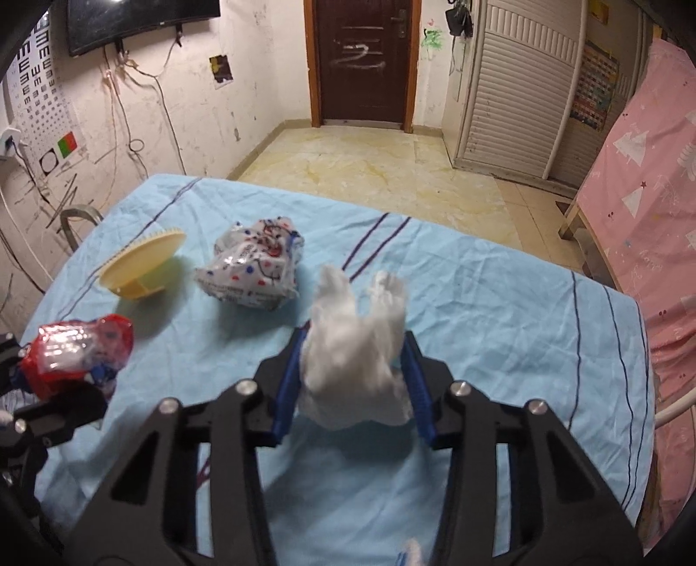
Who's farther from the camera here, point 218,232 or point 299,178? point 299,178
Who's farther from the camera here, point 234,272 or point 331,170? point 331,170
Who's farther from the camera here, point 382,145 or point 510,159? point 382,145
Estimate, in the real 3D scene, the distance from point 218,232 to point 299,178. Answer in feet. approximately 5.1 ft
